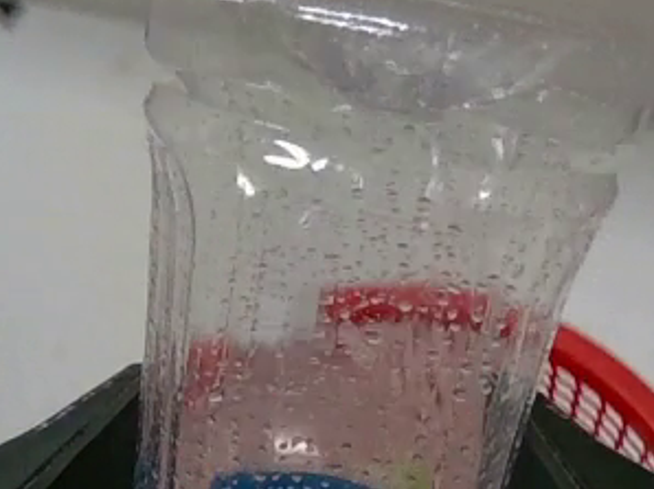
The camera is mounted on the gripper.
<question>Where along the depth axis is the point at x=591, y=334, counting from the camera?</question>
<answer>It's about 559 mm away.</answer>
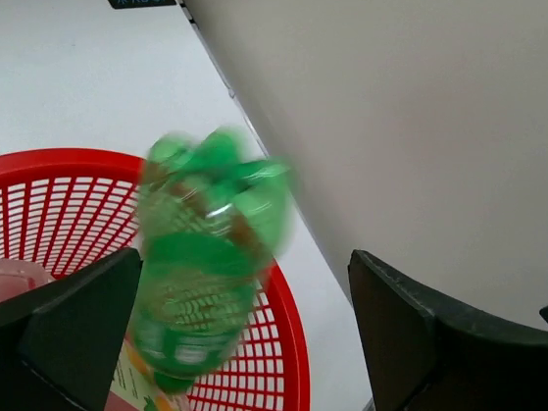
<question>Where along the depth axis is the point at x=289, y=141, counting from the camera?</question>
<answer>It's about 631 mm away.</answer>
